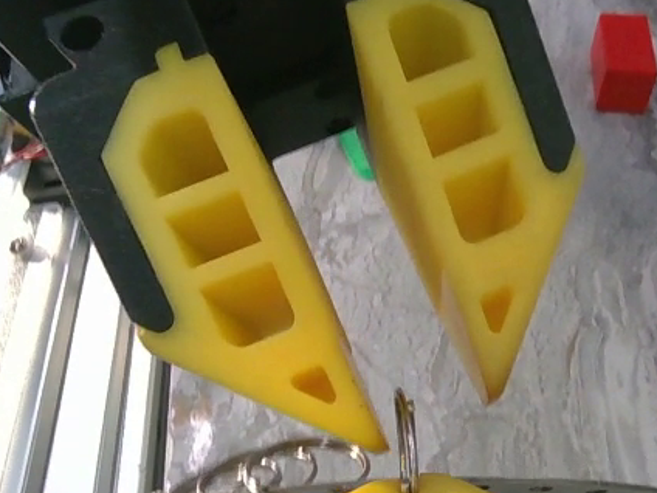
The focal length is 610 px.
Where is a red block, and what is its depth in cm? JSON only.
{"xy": [623, 56], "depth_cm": 34.8}
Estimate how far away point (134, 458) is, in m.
0.251
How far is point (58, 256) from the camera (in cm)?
31.4
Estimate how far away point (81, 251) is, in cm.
31.7
